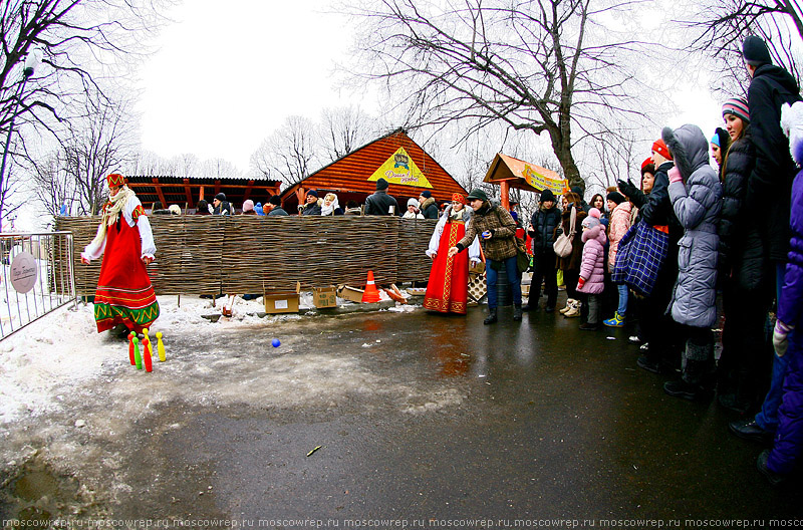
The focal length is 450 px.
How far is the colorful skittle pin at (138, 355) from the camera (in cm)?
434.4
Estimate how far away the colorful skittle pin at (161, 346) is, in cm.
456.6
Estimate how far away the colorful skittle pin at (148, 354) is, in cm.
428.1
